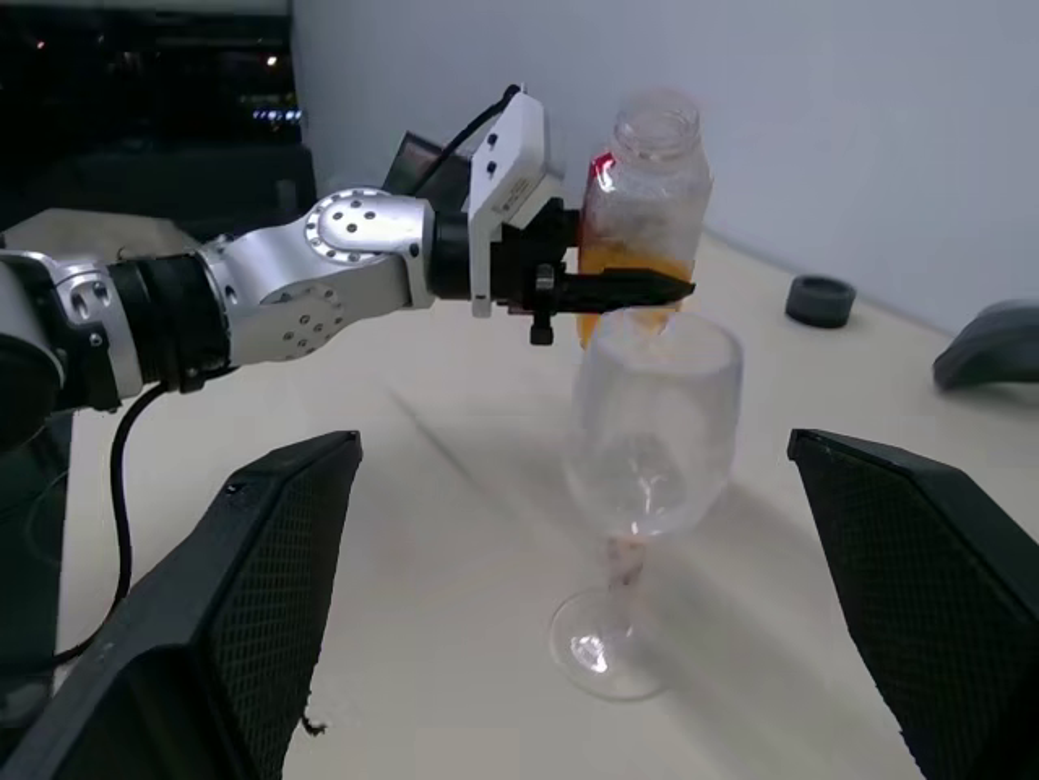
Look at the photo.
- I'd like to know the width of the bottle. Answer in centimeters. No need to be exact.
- My estimate is 6 centimetres.
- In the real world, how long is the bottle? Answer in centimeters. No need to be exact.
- My estimate is 8 centimetres.
